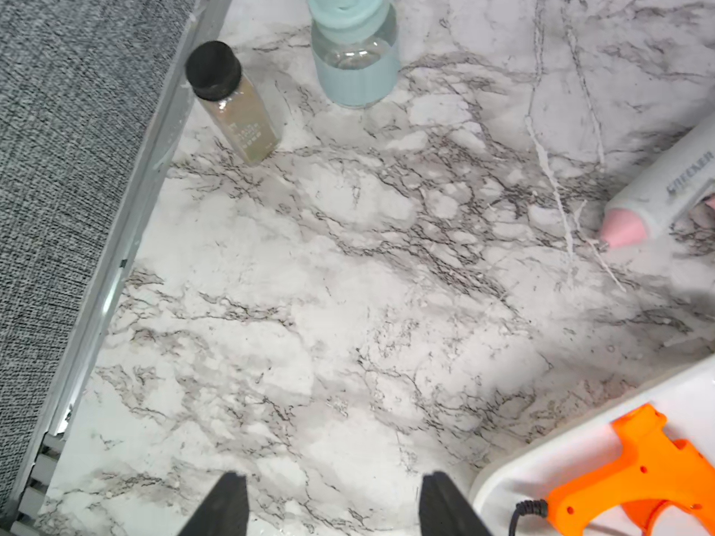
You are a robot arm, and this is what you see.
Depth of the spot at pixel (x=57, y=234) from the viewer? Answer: ~35.8 centimeters
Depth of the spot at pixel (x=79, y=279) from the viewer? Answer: ~38.8 centimeters
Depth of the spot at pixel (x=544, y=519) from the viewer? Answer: ~28.6 centimeters
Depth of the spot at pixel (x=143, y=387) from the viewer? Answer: ~33.2 centimeters
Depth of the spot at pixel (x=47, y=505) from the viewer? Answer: ~31.5 centimeters
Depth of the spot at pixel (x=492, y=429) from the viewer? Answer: ~30.5 centimeters
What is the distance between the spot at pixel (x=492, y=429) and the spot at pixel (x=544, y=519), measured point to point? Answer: ~6.5 centimeters
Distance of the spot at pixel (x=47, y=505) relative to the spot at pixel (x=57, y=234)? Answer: ~23.8 centimeters
